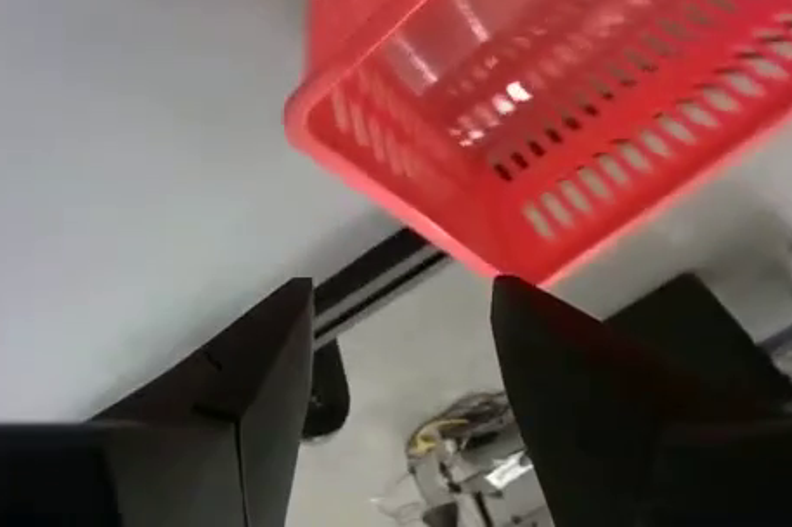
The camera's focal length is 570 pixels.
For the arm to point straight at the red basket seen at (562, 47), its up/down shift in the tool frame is 4 cm up.
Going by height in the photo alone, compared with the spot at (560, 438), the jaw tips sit higher.
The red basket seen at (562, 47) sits 13 cm from the gripper's fingertips.
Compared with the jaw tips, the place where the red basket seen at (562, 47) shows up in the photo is higher.
